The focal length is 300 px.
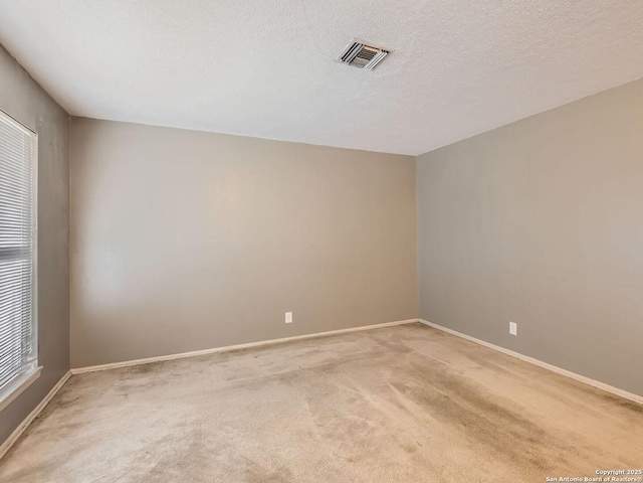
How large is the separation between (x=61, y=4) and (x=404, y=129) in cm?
280

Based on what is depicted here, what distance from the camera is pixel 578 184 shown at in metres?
2.59

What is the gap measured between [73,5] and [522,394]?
3699 millimetres

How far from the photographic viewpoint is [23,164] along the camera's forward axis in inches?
81.8

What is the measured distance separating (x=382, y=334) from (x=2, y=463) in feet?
10.8

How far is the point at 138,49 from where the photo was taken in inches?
72.4

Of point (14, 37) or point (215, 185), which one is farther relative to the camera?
point (215, 185)

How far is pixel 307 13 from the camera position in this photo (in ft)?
5.08

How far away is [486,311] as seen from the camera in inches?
134

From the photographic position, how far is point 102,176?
9.56 feet

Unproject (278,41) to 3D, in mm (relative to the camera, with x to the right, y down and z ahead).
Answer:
(-249, -1163, 1771)

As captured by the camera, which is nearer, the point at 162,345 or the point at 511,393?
the point at 511,393

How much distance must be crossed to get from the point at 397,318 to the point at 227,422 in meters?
2.80

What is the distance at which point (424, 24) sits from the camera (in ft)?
5.33

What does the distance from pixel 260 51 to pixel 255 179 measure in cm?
173

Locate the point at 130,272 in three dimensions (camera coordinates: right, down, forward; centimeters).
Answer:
(-189, 30, 300)

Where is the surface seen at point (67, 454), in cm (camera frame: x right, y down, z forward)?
(-144, 121, 173)

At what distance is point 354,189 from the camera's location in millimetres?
4016

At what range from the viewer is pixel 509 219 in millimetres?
3148

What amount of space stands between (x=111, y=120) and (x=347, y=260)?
9.69 feet

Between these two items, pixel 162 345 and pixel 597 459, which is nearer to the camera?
pixel 597 459

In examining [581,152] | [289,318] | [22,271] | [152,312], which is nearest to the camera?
[22,271]

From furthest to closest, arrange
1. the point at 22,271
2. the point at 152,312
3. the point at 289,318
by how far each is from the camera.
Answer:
the point at 289,318 → the point at 152,312 → the point at 22,271
